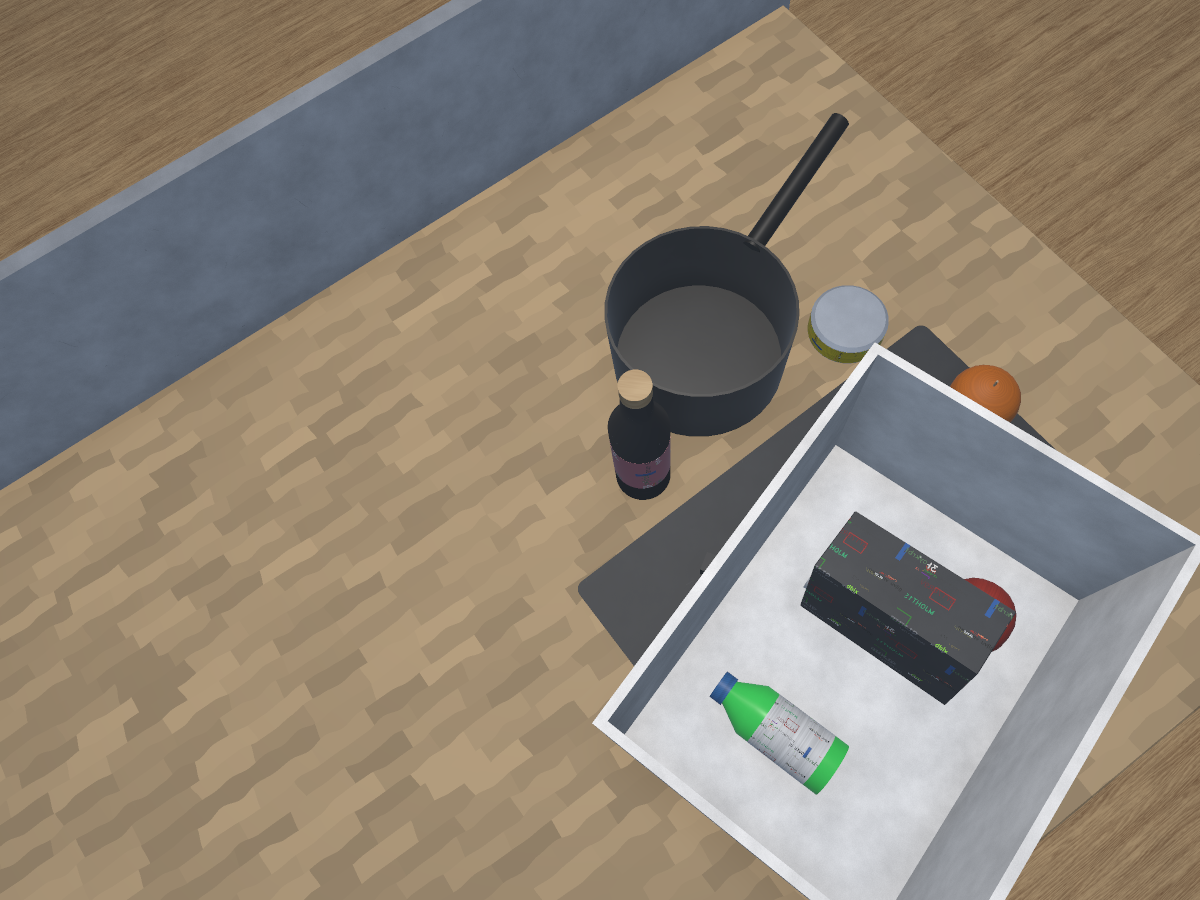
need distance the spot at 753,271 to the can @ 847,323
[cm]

approx. 11.9 cm

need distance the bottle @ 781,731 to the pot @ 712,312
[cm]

approx. 47.5 cm

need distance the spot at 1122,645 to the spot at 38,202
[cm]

approx. 234.6 cm

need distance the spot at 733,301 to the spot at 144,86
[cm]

approx. 187.3 cm

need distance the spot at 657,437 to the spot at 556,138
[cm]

approx. 50.3 cm

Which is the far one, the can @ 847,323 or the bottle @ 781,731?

the can

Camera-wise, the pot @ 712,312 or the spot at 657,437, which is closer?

the spot at 657,437

